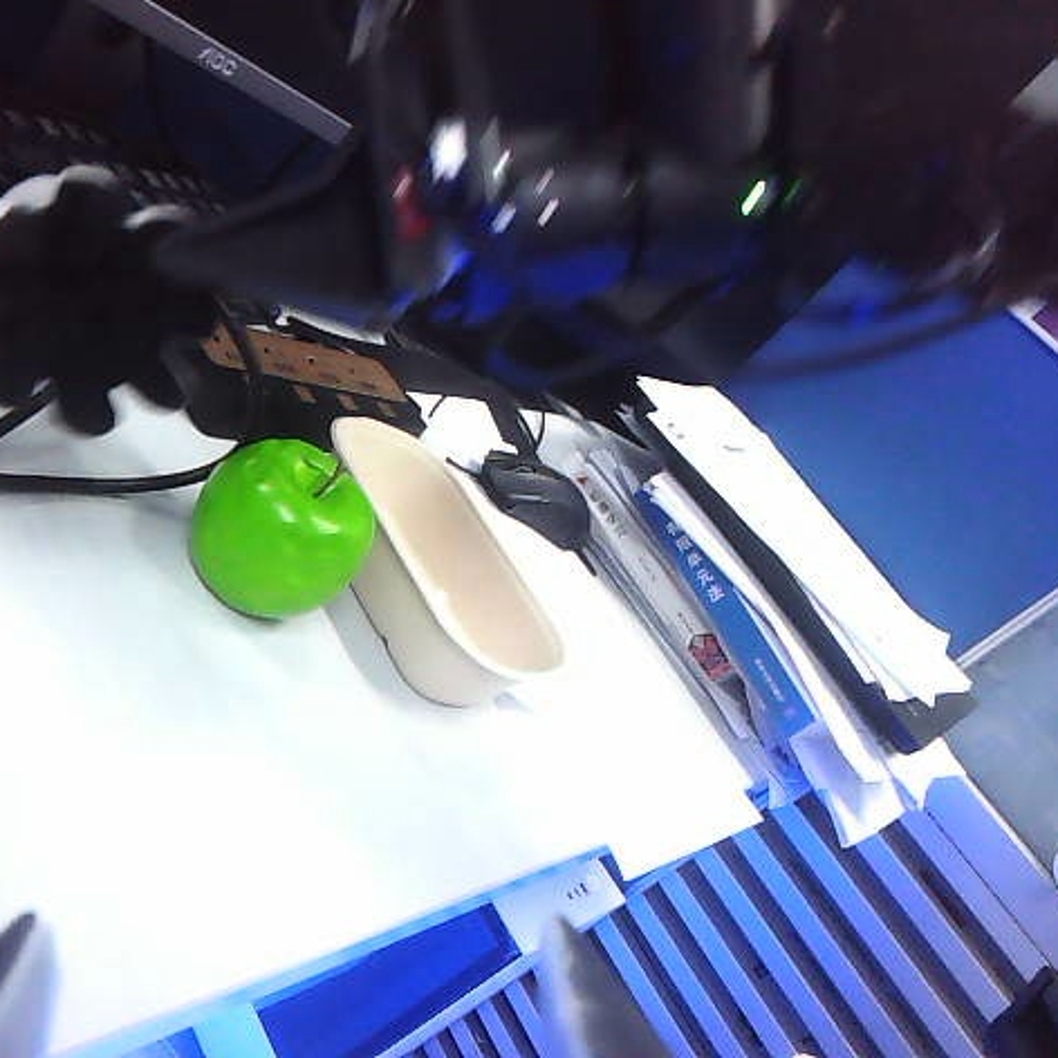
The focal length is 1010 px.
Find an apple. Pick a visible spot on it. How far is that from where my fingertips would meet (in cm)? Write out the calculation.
Where the fingertips would meet: at (291, 930), depth: about 9.5 cm
Apple: at (285, 525), depth: about 43.7 cm
Ahead = object depth - fingertip depth = 43.7 - 9.5 = 34.2 cm
Right of the fingertips: about -3.6 cm
Down from the fingertips: about -3.7 cm
Straight-line distance = sqrt(ahead^2 + right^2 + down^2) = sqrt(34.2^2 + (-3.6)^2 + (-3.7)^2) = 34.6 cm
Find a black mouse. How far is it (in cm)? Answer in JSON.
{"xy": [523, 487], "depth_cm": 77.1}
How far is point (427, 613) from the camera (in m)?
0.496
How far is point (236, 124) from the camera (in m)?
0.690
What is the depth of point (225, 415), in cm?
56.3
